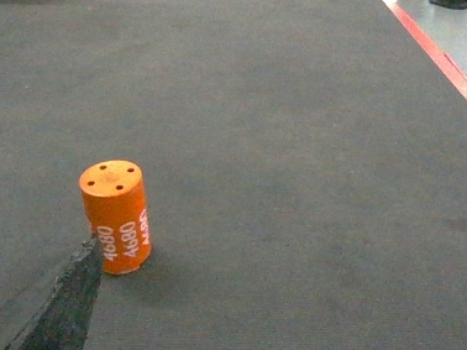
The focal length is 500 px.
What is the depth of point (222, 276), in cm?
38.5
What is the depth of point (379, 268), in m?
0.395
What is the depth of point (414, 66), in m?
0.792
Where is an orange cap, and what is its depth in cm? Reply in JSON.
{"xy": [117, 215], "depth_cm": 35.3}
